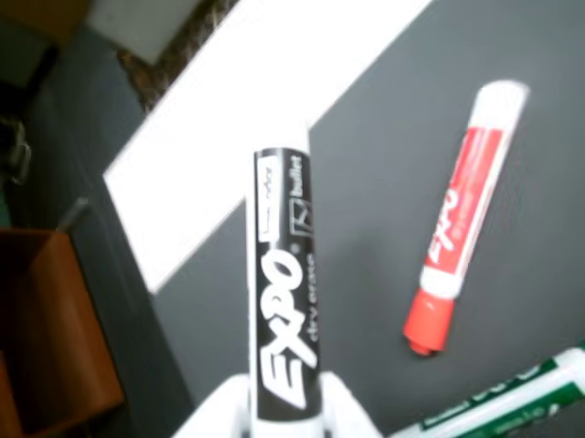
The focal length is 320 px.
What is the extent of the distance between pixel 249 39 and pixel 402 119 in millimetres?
132

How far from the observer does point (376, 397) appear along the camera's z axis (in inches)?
6.74

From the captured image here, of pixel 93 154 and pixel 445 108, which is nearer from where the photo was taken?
pixel 445 108

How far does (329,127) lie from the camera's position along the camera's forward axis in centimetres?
19.2

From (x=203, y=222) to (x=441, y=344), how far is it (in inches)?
6.95

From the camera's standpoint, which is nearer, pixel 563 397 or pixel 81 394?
pixel 563 397

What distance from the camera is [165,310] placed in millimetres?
259

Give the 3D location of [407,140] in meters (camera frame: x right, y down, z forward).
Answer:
(0.062, -0.044, 0.169)

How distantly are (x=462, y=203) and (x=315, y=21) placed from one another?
15.0 cm

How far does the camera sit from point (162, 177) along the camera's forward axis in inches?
10.58

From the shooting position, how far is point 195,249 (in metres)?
0.24

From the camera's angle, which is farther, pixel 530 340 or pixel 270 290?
pixel 530 340

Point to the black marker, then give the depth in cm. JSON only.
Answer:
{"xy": [282, 300], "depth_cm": 8.3}

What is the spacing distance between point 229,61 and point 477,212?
0.20 meters

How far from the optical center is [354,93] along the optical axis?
0.19 meters

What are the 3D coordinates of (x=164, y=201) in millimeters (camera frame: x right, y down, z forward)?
(-105, -19, 266)

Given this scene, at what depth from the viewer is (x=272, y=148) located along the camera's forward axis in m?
0.09

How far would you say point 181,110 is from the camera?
0.26 m
